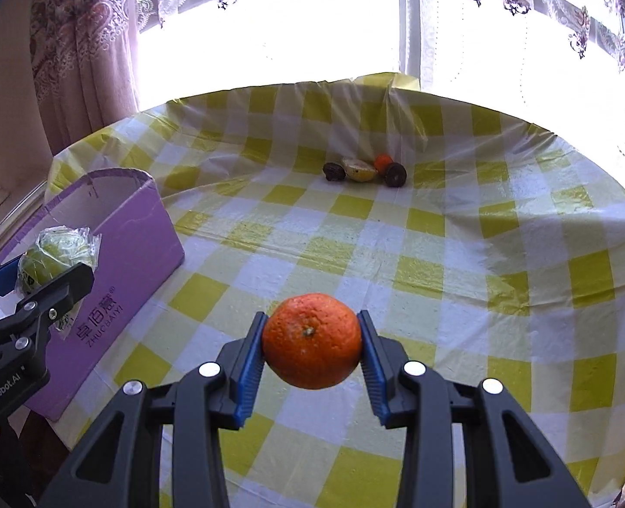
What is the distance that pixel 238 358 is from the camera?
0.085m

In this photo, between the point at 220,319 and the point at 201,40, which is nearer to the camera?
the point at 220,319

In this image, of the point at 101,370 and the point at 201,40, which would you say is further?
the point at 201,40

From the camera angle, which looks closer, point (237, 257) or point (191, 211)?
point (237, 257)

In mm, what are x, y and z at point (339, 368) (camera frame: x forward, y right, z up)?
(92, 10, -42)

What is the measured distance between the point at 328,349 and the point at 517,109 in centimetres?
55.7

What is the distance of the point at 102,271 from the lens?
0.206 m

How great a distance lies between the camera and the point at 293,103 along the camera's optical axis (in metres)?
0.444

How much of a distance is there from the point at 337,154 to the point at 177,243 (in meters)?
0.323

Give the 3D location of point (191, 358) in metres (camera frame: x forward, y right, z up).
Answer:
(0.225, -0.116, -0.101)

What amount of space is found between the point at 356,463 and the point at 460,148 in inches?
18.72

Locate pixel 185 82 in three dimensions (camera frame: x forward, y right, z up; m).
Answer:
(0.522, -0.323, 0.435)

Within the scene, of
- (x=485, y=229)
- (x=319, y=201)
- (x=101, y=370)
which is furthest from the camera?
(x=319, y=201)

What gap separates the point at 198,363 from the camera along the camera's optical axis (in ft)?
0.726

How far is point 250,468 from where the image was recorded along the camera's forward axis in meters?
0.152

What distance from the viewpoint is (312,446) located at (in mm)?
166

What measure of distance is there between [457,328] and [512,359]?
0.072 m

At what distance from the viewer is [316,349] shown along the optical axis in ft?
0.299

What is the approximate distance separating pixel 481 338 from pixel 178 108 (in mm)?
688

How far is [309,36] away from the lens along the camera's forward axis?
40.4 centimetres

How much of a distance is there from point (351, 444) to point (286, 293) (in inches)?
6.53

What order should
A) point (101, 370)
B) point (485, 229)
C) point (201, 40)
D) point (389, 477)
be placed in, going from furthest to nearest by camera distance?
point (201, 40) → point (485, 229) → point (101, 370) → point (389, 477)

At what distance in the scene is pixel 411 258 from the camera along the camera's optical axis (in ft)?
1.013
